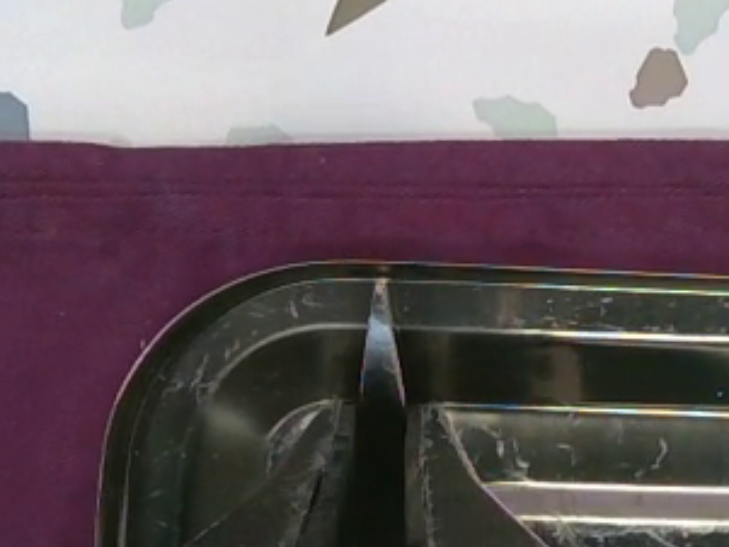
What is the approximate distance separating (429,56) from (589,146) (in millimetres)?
30

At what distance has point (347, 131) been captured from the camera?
0.510 feet

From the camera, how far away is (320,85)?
6.13 inches

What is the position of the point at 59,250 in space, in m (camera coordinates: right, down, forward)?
(-0.049, -0.004, 0.155)

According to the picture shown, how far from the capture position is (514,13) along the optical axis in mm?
154

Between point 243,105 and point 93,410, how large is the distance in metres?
0.055

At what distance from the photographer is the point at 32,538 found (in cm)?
15.4

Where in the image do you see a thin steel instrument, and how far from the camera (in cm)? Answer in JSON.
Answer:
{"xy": [381, 402], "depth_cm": 14.9}

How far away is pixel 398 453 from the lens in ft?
0.481

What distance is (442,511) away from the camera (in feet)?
0.328

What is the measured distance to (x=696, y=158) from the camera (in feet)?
0.493

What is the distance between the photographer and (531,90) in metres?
0.154

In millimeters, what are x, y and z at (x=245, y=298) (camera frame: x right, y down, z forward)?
(-18, 4, 151)

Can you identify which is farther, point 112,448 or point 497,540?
point 112,448

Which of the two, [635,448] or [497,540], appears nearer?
[497,540]

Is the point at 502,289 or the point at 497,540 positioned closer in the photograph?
the point at 497,540

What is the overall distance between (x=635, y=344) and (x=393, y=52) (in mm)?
62
